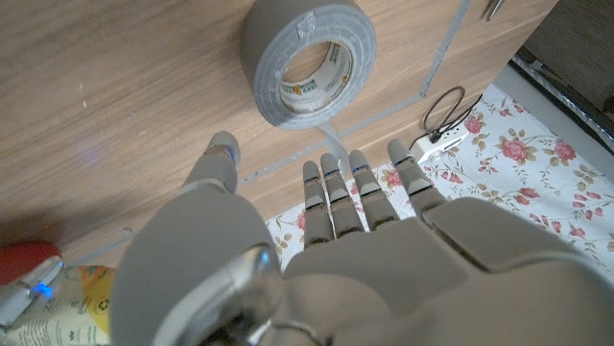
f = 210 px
Is point [154, 25] nearer to the camera than the grey duct tape roll at [309, 62], or the other way round? Return JSON.
Answer: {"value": "point [154, 25]"}
Measure point [82, 146] to point [154, 25], straight line. Answer in m. Return JSON.
Answer: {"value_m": 0.156}
Depth of point [54, 153] from the viewer, in m? Return JSON.
Answer: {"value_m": 0.225}
Can you tell how far point [206, 141] is from the camera, in m? Return JSON.
Answer: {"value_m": 0.296}
Relative to the camera, is point [280, 119] nearer than point [436, 54]? Return JSON.
Answer: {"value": true}
If you measured from the camera, would point [76, 219] or point [82, 146] be closer? Return JSON.
Answer: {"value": "point [82, 146]"}
